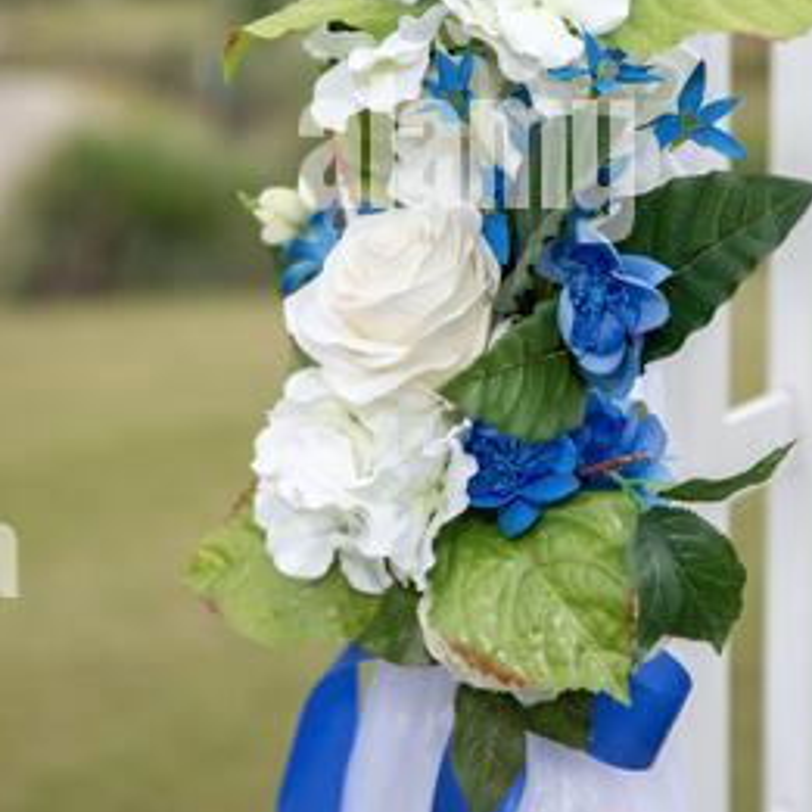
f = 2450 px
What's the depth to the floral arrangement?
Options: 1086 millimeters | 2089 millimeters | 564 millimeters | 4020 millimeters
1086 millimeters
